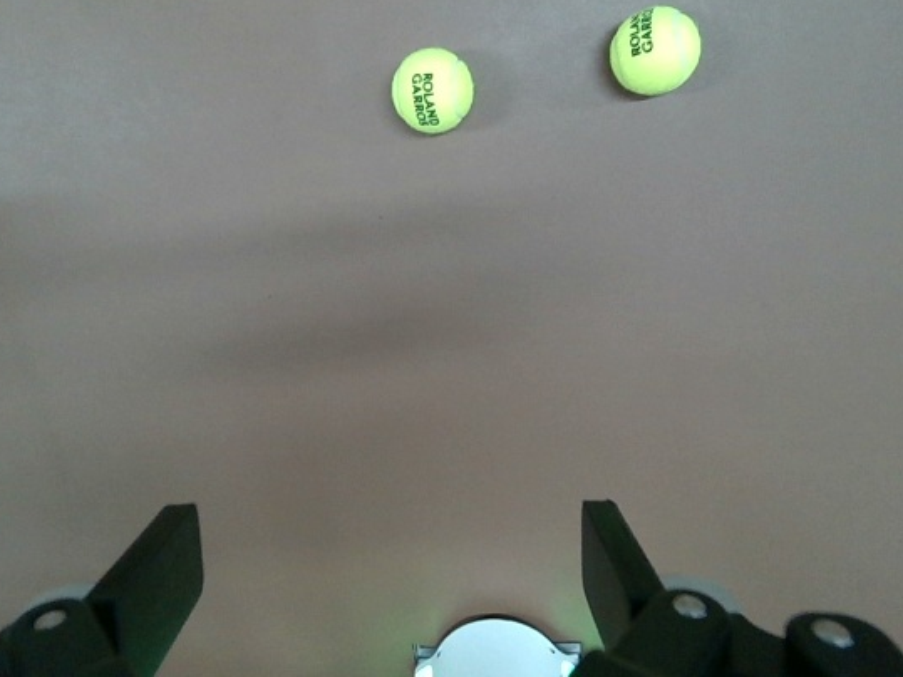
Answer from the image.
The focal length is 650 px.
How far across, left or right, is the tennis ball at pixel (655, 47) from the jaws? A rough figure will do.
18 centimetres to the right
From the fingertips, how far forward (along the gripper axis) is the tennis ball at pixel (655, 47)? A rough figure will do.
About 35 centimetres
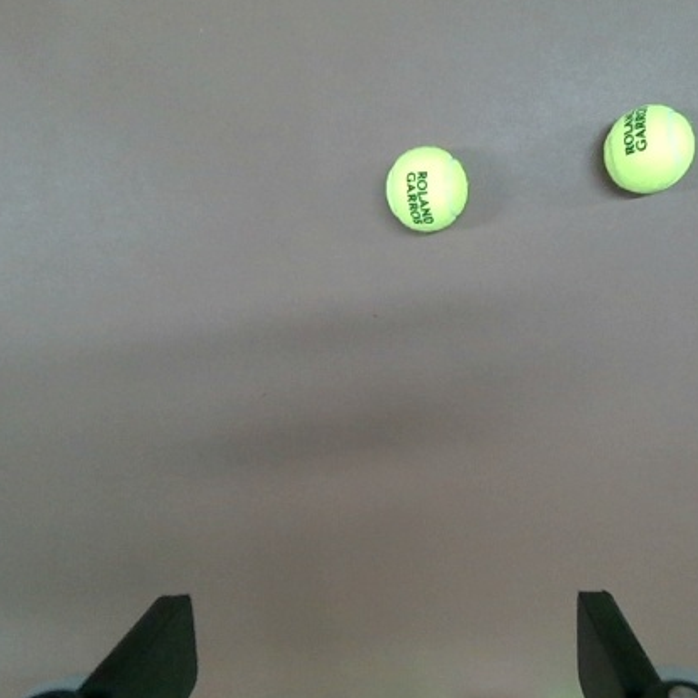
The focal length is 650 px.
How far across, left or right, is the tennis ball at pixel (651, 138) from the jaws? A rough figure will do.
18 centimetres to the right
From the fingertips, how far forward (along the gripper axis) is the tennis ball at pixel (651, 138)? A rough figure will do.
About 35 centimetres
